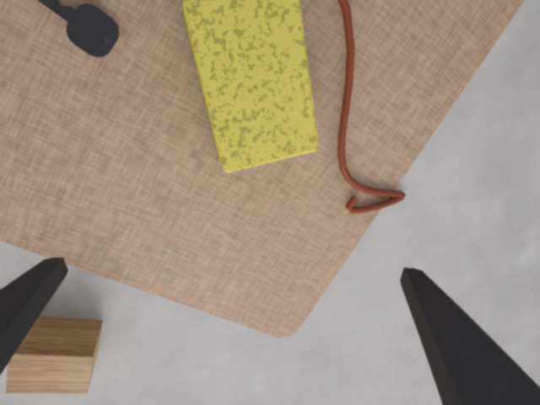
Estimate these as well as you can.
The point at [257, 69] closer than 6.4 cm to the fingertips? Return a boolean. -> false
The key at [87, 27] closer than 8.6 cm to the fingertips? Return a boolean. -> false
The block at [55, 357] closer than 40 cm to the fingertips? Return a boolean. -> true
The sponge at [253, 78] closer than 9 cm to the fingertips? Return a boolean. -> false
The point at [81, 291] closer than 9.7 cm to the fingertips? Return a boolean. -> false
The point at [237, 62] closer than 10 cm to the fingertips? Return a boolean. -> false
